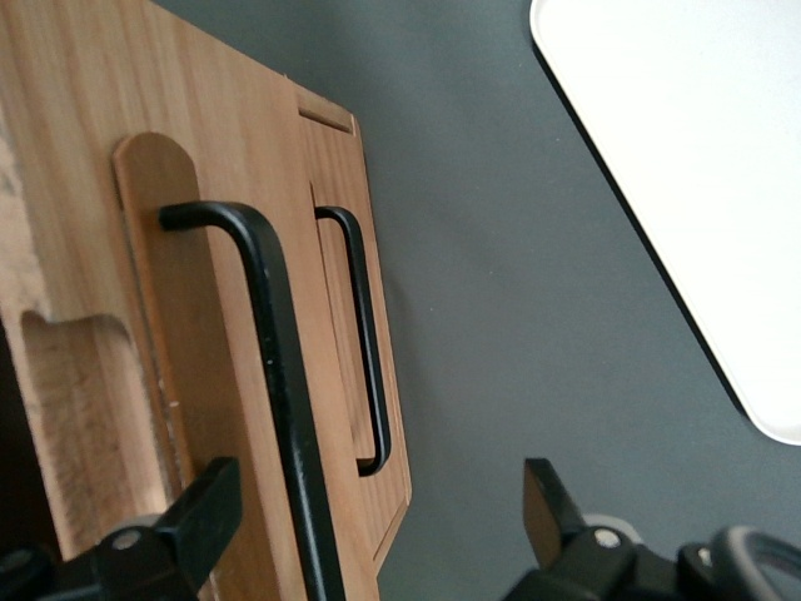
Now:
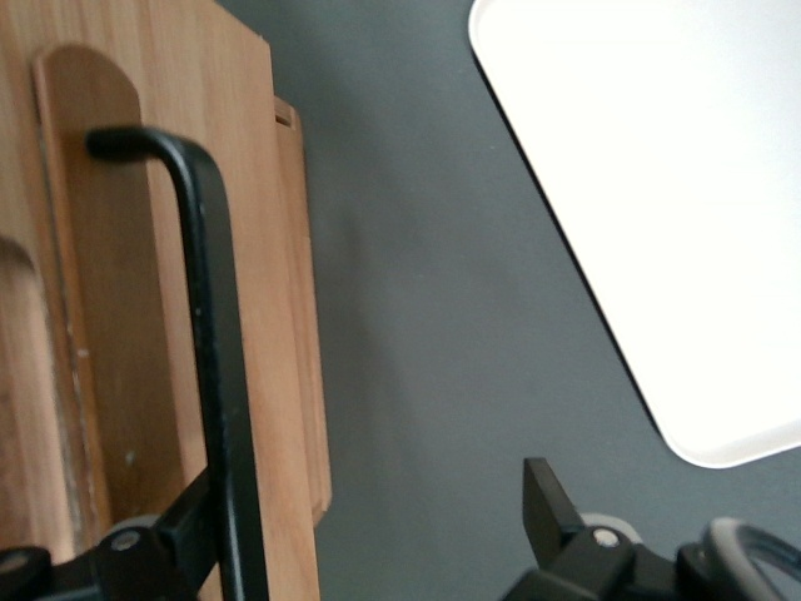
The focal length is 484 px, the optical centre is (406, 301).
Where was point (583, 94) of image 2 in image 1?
[652, 78]
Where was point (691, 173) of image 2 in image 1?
[770, 151]
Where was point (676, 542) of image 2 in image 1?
[765, 520]
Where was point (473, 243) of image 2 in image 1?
[543, 237]
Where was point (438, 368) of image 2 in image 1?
[513, 362]
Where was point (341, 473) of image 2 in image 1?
[420, 468]
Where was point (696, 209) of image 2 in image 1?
[776, 188]
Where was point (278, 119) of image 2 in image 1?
[341, 128]
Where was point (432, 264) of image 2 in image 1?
[502, 260]
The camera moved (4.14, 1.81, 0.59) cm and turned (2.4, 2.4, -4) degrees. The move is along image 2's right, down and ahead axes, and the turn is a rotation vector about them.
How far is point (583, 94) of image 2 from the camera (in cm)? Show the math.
Same point in image 1: (652, 78)
Lens distortion: small
With the camera's turn undone = (652, 78) rotated by (-2.4, -2.4, 4) degrees = (637, 123)
Disparity in x = 637 - 583 = 54 px
Pixels from centre = 637 - 406 = 231 px
Depth = (focal length · move right - pixels from centre · move ahead) / disparity = (484 · 4.14 - 231 · 0.59) / 54 = (2003.76 - 136.29) / 54 = 1867.47 / 54 = 34.6 cm
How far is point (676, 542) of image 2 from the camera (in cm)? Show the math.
Same point in image 1: (765, 520)
Lens distortion: small
With the camera's turn undone = (765, 520) rotated by (-2.4, -2.4, 4) degrees = (725, 562)
Disparity in x = 725 - 676 = 49 px
Pixels from centre = 725 - 406 = 319 px
Depth = (focal length · move right - pixels from centre · move ahead) / disparity = (484 · 4.14 - 319 · 0.59) / 49 = (2003.76 - 188.21) / 49 = 1815.55 / 49 = 37.1 cm
